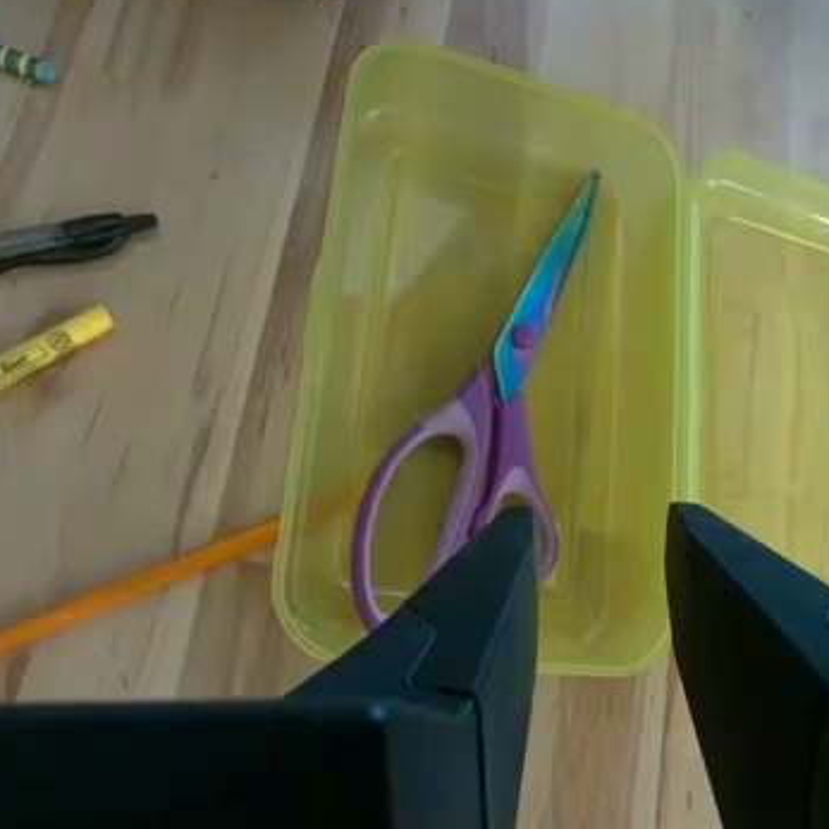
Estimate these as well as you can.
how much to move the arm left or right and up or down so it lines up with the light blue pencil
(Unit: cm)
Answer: Left: 19.5 centimeters, up: 7.4 centimeters
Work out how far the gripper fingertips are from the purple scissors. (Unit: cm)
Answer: 18.1 centimeters
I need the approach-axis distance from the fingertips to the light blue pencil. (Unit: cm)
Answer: 20.3 centimeters
